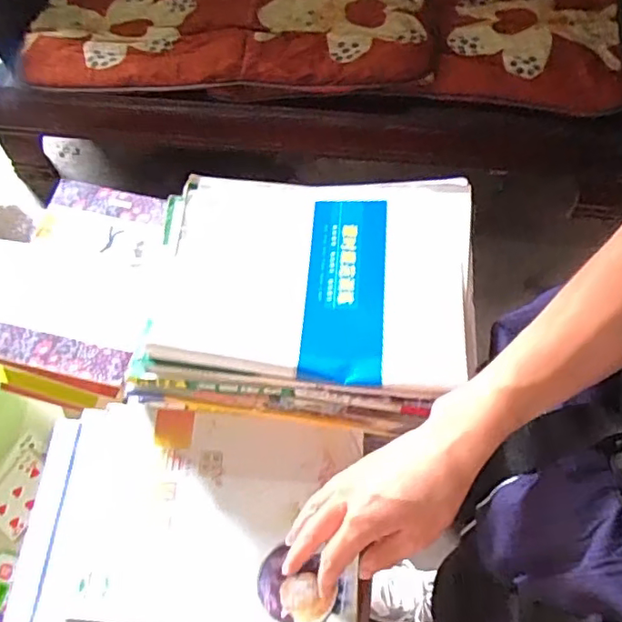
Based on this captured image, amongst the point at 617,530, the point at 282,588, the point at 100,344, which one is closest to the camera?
the point at 617,530

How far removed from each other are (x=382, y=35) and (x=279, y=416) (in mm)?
1007

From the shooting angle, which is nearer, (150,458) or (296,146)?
(150,458)

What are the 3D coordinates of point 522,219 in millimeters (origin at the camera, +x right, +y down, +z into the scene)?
(557, -241, 1463)

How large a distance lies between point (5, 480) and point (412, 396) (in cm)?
53.7

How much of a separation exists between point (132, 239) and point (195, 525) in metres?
0.334

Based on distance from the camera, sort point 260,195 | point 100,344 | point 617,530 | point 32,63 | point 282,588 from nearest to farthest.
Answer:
1. point 617,530
2. point 282,588
3. point 260,195
4. point 100,344
5. point 32,63

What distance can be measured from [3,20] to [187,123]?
0.501m

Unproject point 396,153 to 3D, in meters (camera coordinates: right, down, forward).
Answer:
(0.199, -0.369, 1.290)

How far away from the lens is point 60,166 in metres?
1.558

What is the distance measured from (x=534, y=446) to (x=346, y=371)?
0.159 m

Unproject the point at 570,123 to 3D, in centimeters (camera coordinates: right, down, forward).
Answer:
(58.6, -42.4, 123.9)

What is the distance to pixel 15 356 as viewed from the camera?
0.616m

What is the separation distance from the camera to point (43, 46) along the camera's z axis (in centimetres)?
122.3

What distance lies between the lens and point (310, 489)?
0.539 m

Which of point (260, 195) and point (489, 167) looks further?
point (489, 167)

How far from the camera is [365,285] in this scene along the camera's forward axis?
530mm

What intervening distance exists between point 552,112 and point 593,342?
41.10 inches

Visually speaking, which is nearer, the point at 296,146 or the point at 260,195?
the point at 260,195

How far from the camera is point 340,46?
1214 millimetres

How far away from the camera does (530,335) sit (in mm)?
395

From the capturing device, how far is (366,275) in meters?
0.535

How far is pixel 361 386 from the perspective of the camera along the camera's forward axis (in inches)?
19.07
